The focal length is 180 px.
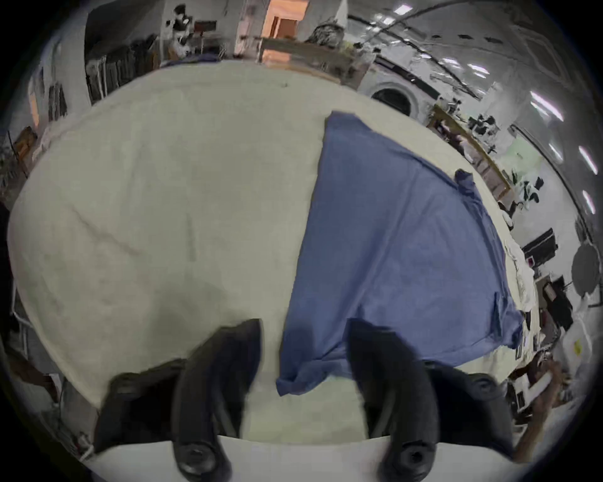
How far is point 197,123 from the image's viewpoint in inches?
8.41

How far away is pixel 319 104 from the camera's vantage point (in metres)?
0.363

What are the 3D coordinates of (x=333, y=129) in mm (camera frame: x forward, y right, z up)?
(302, 62, 218)

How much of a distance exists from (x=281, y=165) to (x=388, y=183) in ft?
0.595

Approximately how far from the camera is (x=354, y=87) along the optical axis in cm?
101.8

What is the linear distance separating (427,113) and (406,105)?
195 millimetres

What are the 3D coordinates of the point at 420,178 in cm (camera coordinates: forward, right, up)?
(32.1, 26.0, 13.8)

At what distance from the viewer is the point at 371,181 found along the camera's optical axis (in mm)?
258

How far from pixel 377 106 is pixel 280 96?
470 mm

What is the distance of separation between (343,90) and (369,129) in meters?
0.407

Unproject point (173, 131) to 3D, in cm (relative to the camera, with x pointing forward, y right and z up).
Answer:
(19.3, -19.6, 16.8)

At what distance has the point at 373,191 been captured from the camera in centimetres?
24.8

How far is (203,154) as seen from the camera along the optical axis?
0.188m

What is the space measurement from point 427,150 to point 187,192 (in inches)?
26.71

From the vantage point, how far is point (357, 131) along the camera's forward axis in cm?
32.9

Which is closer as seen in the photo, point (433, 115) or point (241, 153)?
point (241, 153)

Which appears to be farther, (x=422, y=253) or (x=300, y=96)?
(x=300, y=96)

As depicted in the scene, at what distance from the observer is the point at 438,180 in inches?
14.06

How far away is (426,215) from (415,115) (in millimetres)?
1403

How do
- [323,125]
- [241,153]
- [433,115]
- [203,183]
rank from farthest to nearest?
[433,115] > [323,125] > [241,153] > [203,183]

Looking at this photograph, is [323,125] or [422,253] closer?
[422,253]

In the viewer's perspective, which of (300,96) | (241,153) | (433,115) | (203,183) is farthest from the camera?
(433,115)

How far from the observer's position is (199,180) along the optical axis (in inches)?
6.73
